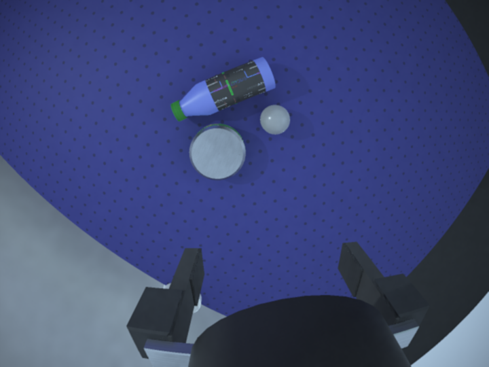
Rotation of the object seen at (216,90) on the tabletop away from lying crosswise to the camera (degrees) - 23 degrees
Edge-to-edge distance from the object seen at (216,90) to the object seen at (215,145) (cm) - 1.6 cm
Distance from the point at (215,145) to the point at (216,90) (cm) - 8.1 cm
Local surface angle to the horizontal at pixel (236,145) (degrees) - 0 degrees
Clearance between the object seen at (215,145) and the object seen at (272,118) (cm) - 3.6 cm
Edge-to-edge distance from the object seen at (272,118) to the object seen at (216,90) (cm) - 2.2 cm
